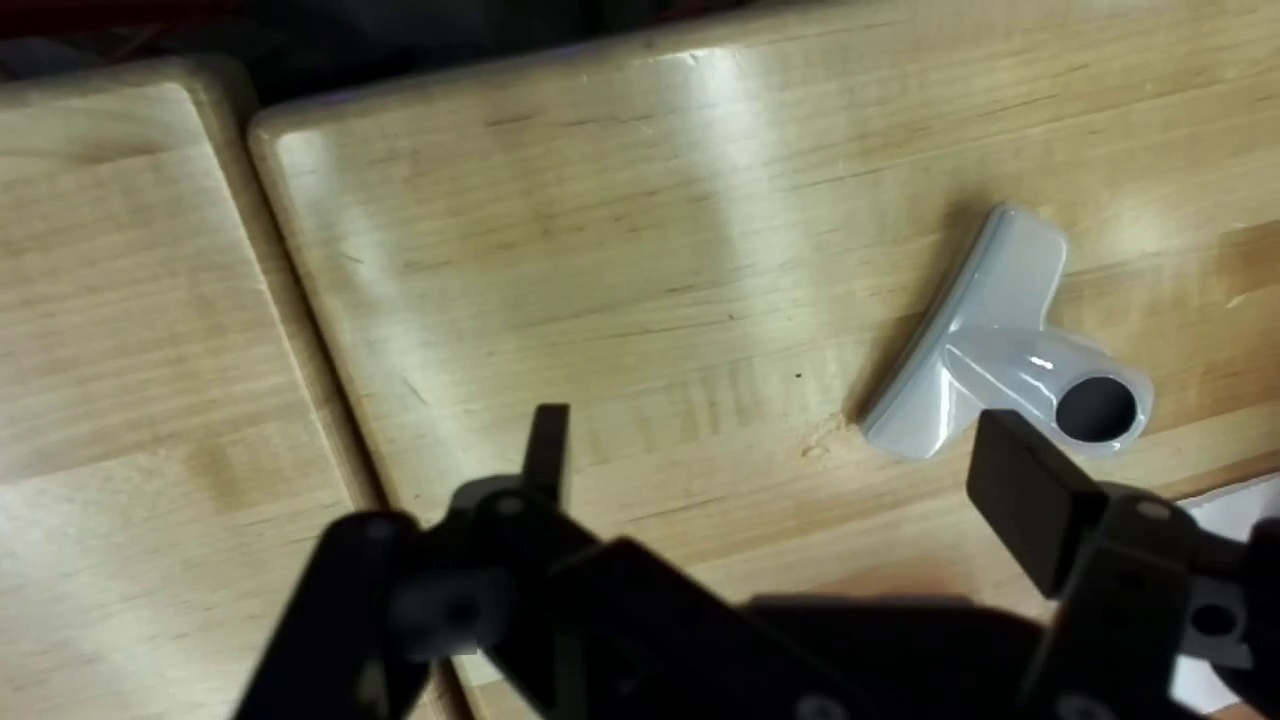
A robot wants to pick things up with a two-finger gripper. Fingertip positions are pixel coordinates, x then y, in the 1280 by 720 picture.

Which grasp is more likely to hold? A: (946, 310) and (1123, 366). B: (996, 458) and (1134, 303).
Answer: B

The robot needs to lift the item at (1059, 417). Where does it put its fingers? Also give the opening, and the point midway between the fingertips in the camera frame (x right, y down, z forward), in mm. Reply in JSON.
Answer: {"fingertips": [[981, 438], [1103, 230]], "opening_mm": 76, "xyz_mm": [130, -7, 240]}

